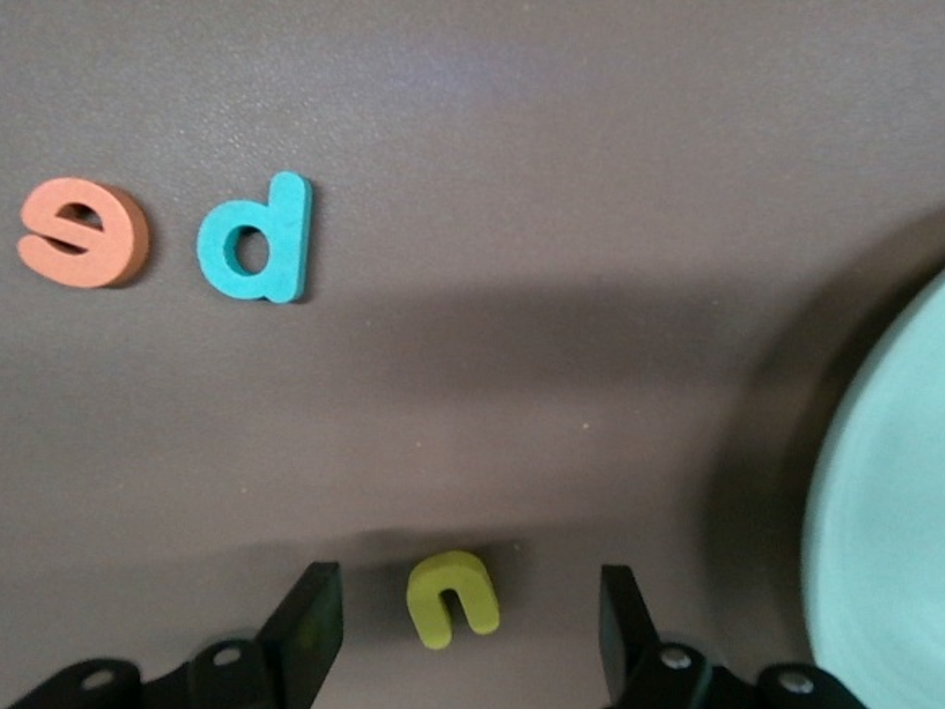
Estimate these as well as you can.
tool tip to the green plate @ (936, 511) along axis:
2 cm
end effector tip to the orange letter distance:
13 cm
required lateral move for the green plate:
right
